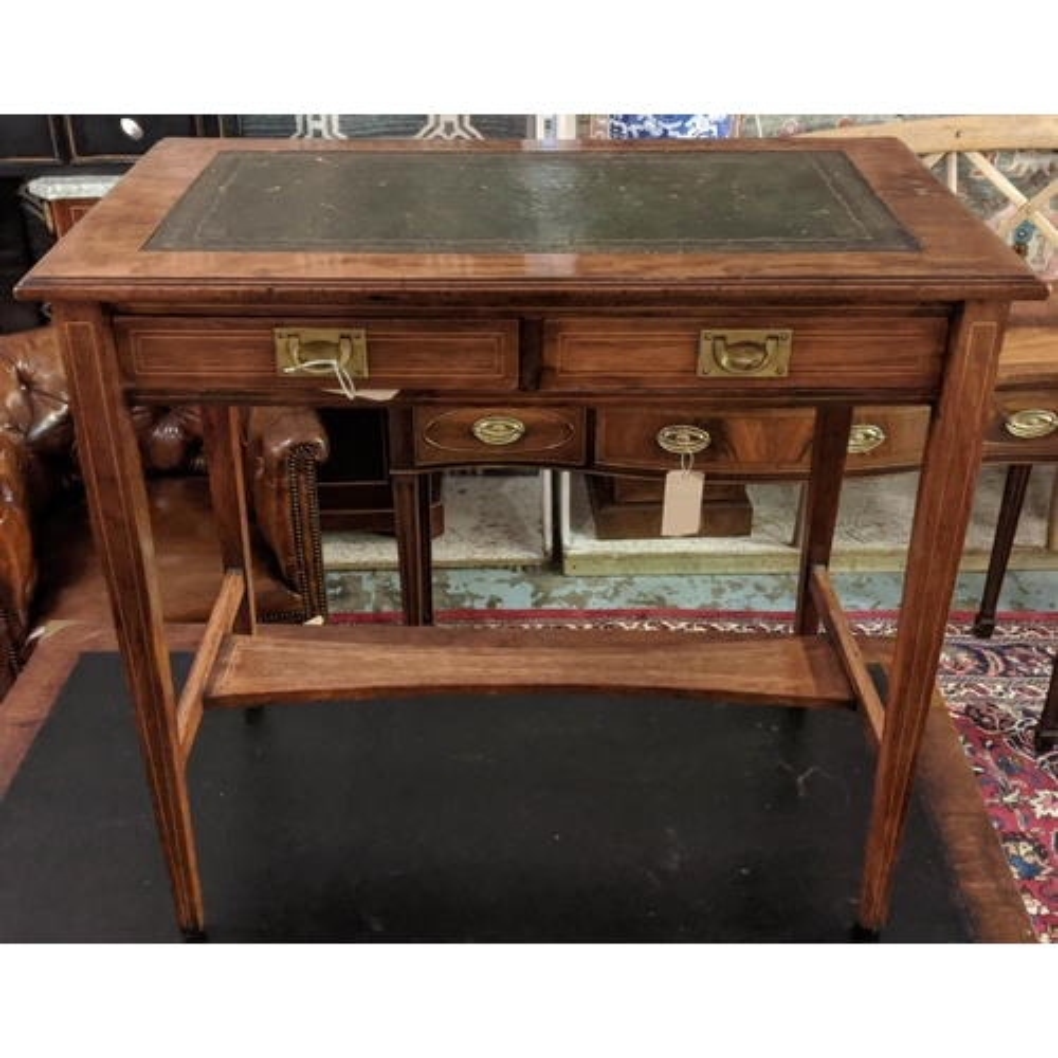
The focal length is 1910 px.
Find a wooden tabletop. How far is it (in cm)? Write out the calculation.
Pixel: (525, 223)
Opposite edges: (17, 290), (1008, 248)
Span in the image = √((1008 - 17)² + (290 - 248)²) = 992 px
Real span ≈ 82.3 cm
Distance = focal length × real span / span in the image = 1910 × 82.3 / 992 = 158.5 cm
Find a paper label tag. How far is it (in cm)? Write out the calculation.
Pixel: (369, 394)
Opposite edges: (322, 392), (396, 394)
Span in the image = √((396 - 322)² + (394 - 392)²) = 74 px
Real span ≈ 6.0 cm
Distance = focal length × real span / span in the image = 1910 × 6.0 / 74 = 154.9 cm
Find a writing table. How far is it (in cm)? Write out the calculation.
Pixel: (534, 377)
Opposite edges: (77, 394), (991, 386)
Span in the image = √((991 - 77)² + (394 - 386)²) = 914 px
Real span ≈ 74.3 cm
Distance = focal length × real span / span in the image = 1910 × 74.3 / 914 = 155.3 cm
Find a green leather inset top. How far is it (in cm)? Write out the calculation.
Pixel: (532, 202)
Opposite edges: (170, 214), (881, 202)
Span in the image = √((881 - 170)² + (214 - 202)²) = 711 px
Real span ≈ 61.4 cm
Distance = focal length × real span / span in the image = 1910 × 61.4 / 711 = 164.9 cm
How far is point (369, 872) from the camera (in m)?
1.82
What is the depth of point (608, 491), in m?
2.85
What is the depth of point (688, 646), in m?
1.97
